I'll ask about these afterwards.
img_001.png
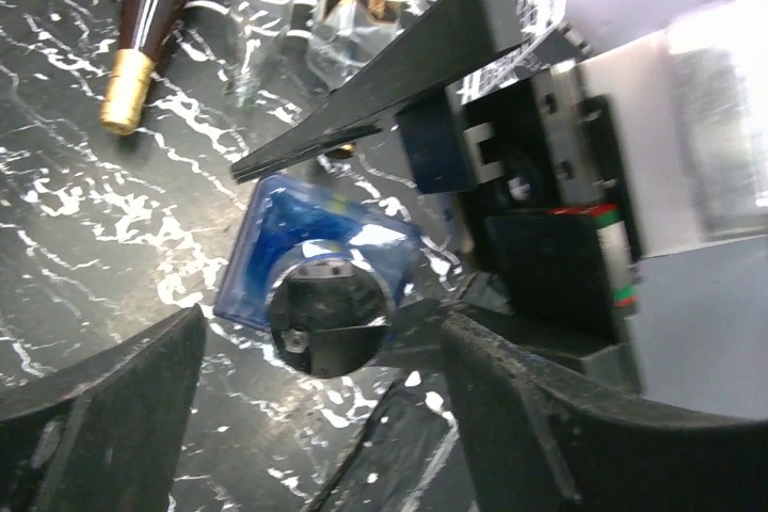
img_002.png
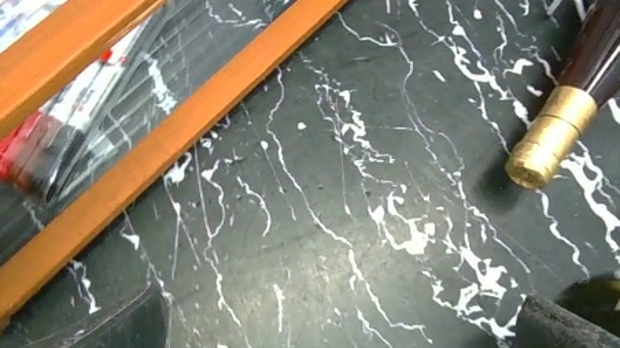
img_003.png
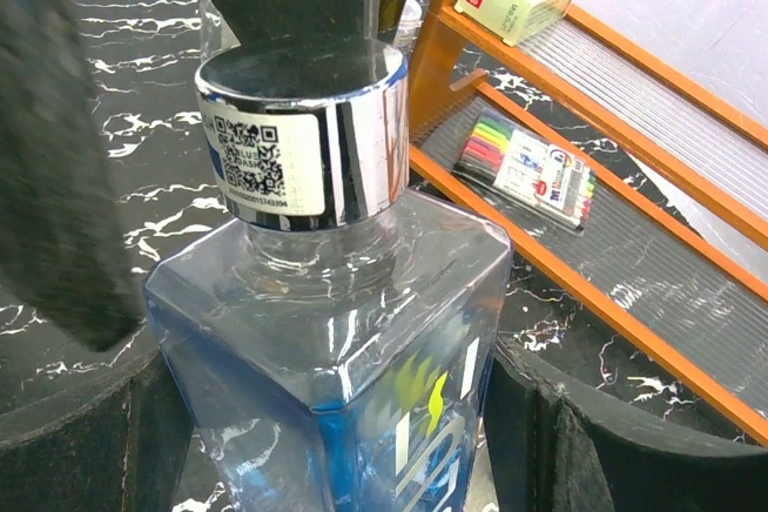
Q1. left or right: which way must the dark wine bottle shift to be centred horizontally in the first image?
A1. Right.

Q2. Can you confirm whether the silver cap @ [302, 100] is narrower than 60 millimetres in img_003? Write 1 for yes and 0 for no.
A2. 1

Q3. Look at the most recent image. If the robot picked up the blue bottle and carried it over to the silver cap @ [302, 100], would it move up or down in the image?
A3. Up.

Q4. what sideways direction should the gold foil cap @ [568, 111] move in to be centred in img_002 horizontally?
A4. Left.

